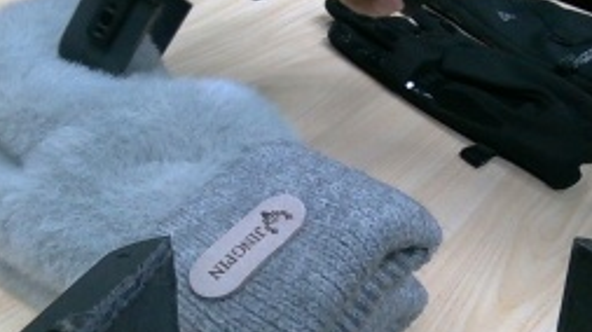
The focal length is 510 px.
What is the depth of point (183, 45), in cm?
32.8
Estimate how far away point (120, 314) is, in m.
0.07
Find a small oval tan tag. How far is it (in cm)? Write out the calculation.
Pixel: (260, 232)
Edge pixels: (198, 294), (295, 196)
Apparent span = sqrt((295 - 198)**2 + (294 - 196)**2) = 138 px
Physical span ~ 4.1 cm
Depth = focal length * physical span / apparent span = 510 * 4.1 / 138 = 15.2 cm
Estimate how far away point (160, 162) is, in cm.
17.9
